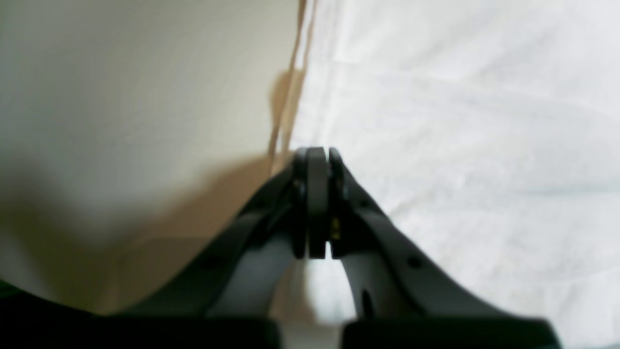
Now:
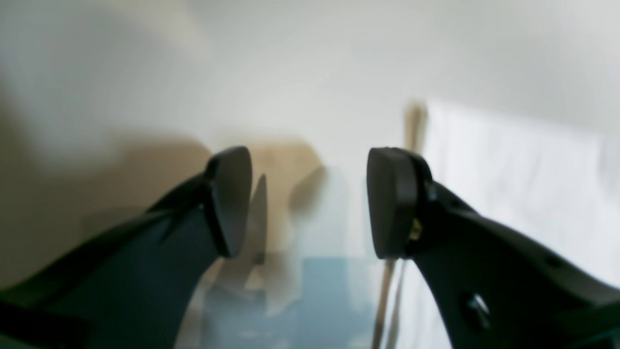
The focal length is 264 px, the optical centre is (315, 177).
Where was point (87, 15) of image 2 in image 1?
out of view
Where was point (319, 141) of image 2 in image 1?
out of view
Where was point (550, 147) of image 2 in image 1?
out of view
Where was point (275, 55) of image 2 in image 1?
out of view
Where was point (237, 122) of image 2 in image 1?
out of view
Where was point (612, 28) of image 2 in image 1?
out of view
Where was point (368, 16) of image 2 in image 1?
out of view
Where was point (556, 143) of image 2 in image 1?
out of view
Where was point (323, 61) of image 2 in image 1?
out of view
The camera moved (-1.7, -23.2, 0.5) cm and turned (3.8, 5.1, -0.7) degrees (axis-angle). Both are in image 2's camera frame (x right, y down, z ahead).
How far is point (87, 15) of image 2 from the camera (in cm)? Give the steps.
Same point in image 1: out of view, so can't triangulate
Estimated depth: about 14.7 cm
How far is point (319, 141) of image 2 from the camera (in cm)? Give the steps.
Same point in image 1: out of view, so can't triangulate
Estimated depth: about 15.1 cm
